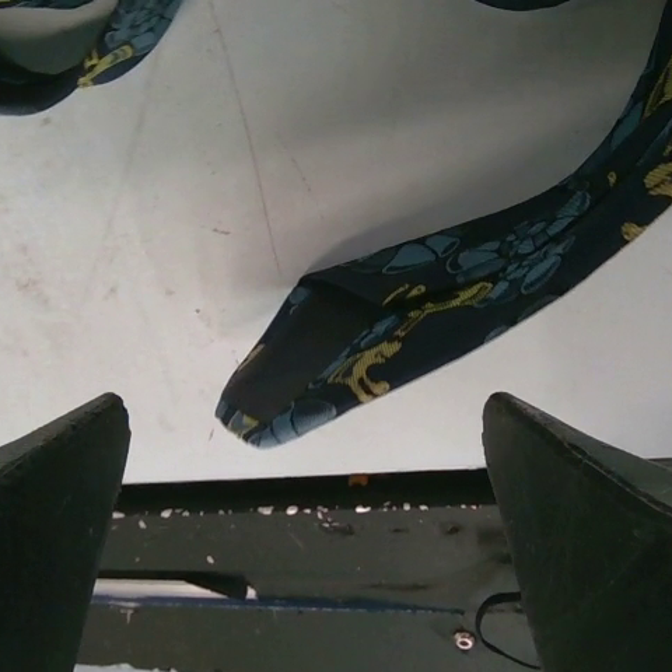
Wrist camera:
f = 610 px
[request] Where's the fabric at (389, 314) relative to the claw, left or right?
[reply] Right.
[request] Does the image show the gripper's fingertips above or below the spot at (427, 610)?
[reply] In the image, the gripper's fingertips are above the spot at (427, 610).
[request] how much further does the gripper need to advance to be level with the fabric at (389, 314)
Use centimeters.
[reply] Roughly 3.6 centimeters ahead of the tips.
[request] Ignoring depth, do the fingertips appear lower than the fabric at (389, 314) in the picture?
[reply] Yes.
